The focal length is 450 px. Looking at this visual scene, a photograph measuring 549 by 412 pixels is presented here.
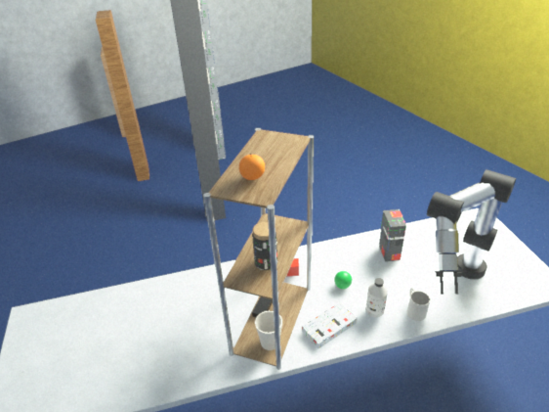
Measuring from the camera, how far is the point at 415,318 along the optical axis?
1537mm

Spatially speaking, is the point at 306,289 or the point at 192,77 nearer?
the point at 306,289

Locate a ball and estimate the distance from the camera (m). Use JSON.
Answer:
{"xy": [343, 279], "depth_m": 1.625}

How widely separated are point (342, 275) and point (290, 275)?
205mm

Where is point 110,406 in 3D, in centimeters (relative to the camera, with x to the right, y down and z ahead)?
(-47.9, 58.7, 134.4)

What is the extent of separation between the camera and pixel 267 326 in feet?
4.88

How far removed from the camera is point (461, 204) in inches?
56.69

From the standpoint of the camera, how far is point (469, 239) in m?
1.60

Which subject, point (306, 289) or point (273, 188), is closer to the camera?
point (273, 188)

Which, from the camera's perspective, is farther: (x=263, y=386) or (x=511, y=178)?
(x=263, y=386)

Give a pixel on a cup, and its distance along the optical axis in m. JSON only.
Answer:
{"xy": [267, 326], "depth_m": 1.488}

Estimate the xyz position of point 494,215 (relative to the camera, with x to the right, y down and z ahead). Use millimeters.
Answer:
(745, 33, 1527)

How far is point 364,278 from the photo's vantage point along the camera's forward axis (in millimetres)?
1704

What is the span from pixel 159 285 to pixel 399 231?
0.92 meters

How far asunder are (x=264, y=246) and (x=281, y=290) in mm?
465

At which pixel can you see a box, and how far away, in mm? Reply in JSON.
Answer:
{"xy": [328, 325], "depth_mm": 1507}

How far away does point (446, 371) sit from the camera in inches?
84.53

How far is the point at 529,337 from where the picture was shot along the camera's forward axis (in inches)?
89.65

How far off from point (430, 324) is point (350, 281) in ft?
0.99

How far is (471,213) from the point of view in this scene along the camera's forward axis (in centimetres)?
197.9
